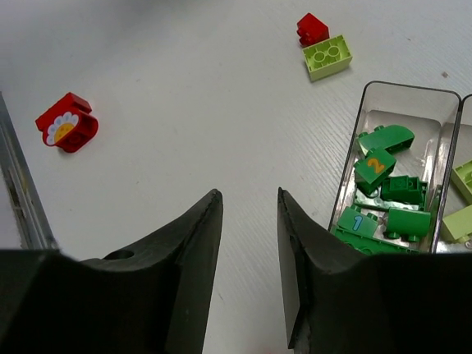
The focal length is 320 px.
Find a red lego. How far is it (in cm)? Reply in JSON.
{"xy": [68, 126], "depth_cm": 41.0}
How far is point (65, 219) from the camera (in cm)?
41.2
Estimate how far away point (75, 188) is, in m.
0.420
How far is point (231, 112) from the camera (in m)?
0.386
